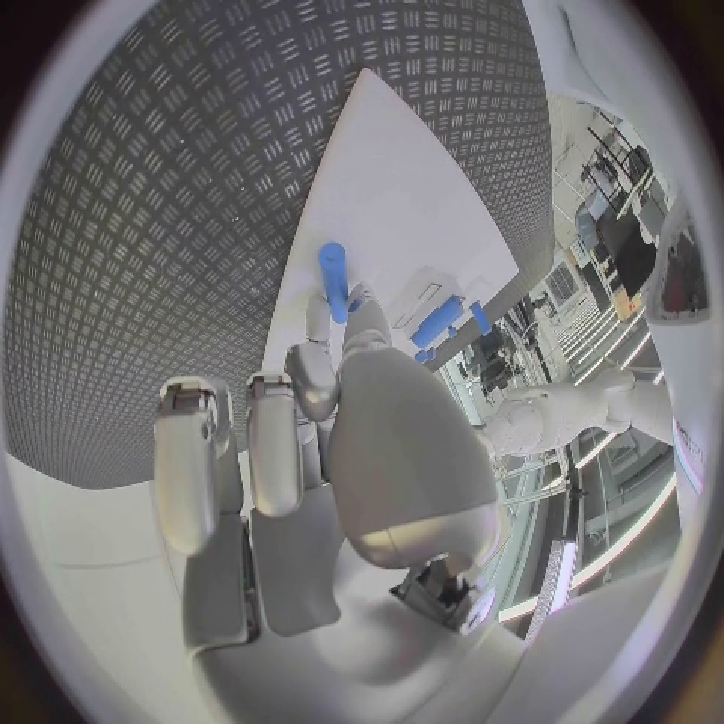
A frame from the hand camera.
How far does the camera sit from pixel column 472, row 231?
Maybe 5.7 inches.

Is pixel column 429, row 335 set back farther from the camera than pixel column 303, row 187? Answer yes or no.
Yes.

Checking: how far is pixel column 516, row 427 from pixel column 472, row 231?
Straight line: 12.3 inches.

